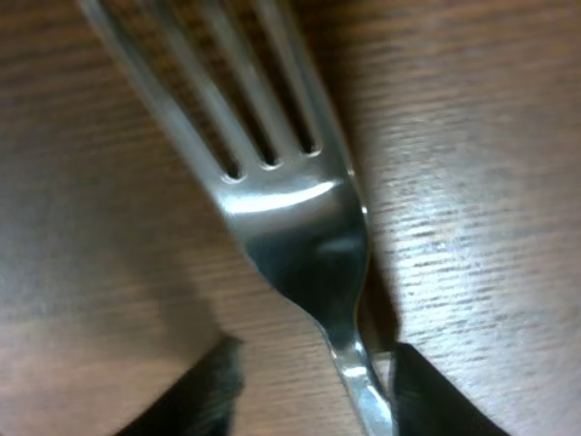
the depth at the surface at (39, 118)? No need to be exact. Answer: 68 millimeters.
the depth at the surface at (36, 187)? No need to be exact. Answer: 74 millimeters.
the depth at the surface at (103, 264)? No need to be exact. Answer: 83 millimeters.
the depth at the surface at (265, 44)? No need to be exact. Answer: 61 millimeters.
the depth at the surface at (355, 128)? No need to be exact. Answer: 69 millimeters.
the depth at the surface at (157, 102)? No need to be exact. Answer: 66 millimeters.
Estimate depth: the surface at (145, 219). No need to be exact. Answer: 78 millimeters.
